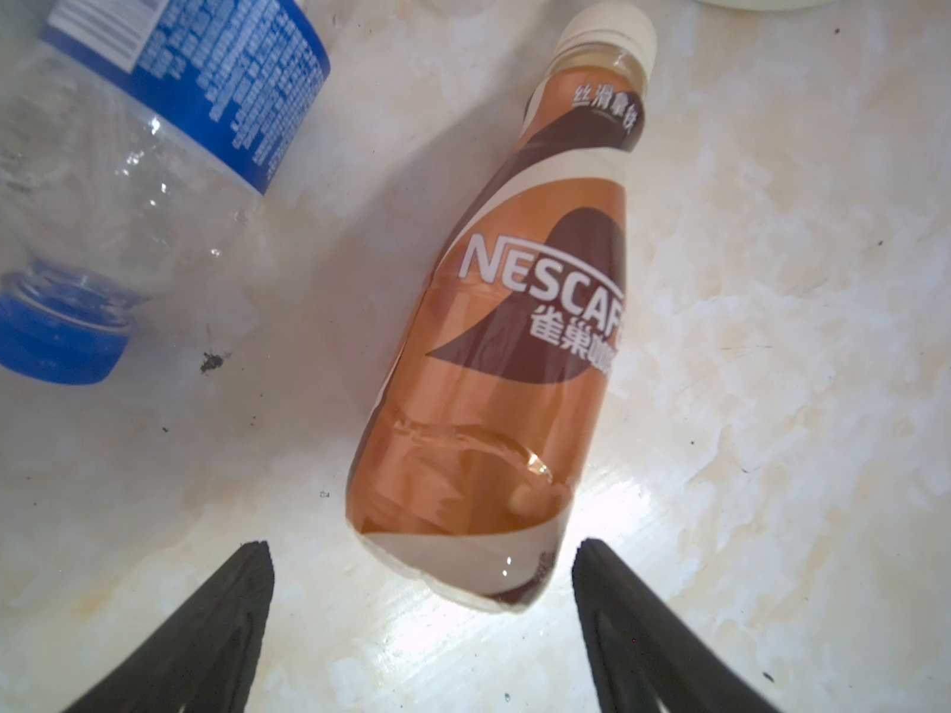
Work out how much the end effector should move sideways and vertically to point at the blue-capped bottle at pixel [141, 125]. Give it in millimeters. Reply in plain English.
62 mm left and 88 mm up in the end effector's frame.
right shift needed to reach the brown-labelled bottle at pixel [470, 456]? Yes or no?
Yes.
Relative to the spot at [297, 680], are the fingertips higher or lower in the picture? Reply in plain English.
The fingertips are higher in the picture.
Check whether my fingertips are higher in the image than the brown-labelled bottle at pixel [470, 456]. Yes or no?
No.
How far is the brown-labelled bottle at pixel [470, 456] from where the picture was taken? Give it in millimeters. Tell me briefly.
Maybe 87 mm.
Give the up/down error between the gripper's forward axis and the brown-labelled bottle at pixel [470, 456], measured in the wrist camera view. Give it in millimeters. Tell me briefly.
Just 27 mm up.
